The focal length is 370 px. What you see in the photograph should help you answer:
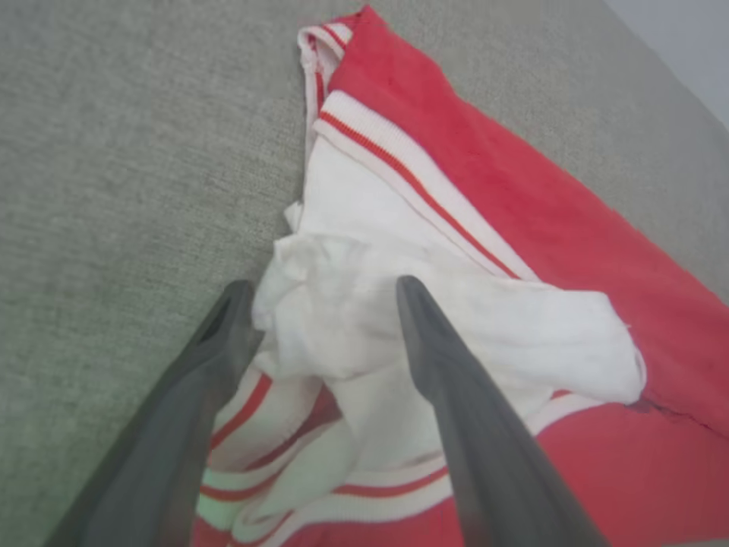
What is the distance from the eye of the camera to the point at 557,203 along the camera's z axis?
0.181m

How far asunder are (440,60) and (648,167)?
0.171 m

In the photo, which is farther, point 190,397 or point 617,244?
point 617,244

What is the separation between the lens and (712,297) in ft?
0.784

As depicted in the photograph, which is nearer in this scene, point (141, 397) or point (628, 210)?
point (141, 397)

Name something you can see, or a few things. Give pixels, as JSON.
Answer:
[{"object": "white sleeve", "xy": [346, 333]}]

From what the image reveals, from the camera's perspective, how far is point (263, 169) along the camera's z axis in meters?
0.122

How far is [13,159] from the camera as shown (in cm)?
8.9

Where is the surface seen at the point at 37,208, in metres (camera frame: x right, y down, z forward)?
(-0.086, -0.017, 0.091)

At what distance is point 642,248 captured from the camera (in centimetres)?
21.2

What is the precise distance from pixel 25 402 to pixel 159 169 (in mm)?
70

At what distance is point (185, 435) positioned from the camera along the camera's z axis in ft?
0.209

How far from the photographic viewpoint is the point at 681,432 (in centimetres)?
21.5

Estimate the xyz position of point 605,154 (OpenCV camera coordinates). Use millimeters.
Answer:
(143, -71, 224)

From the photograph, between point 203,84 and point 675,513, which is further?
point 675,513

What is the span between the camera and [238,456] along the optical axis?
0.104m

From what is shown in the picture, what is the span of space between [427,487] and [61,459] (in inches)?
4.19
